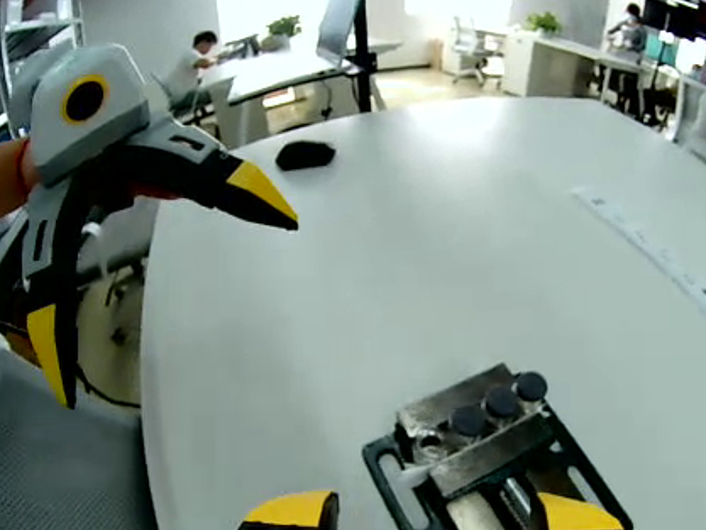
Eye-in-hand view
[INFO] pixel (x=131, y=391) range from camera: 1166mm
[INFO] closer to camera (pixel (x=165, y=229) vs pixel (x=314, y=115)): pixel (x=165, y=229)
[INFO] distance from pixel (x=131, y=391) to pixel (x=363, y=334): 1313mm
